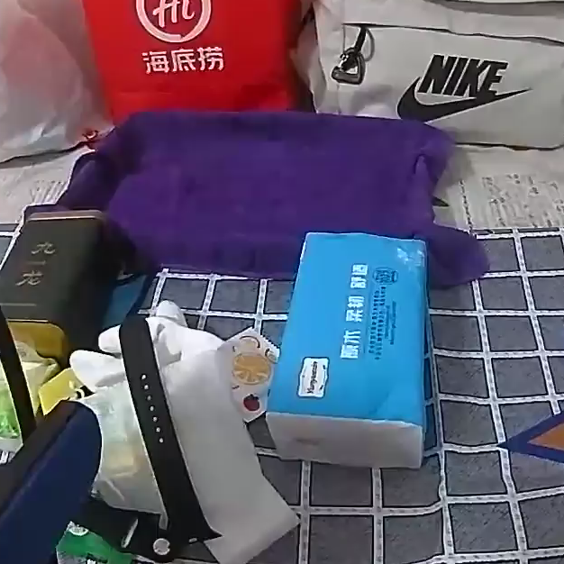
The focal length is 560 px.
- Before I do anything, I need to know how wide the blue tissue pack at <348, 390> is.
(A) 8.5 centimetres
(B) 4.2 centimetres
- (A) 8.5 centimetres
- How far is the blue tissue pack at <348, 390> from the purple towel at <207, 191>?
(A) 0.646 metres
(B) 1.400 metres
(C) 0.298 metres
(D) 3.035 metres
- (C) 0.298 metres
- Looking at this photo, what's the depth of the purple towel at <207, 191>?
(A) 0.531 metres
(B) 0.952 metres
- (A) 0.531 metres
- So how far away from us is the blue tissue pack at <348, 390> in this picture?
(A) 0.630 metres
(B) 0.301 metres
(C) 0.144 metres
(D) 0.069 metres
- (B) 0.301 metres
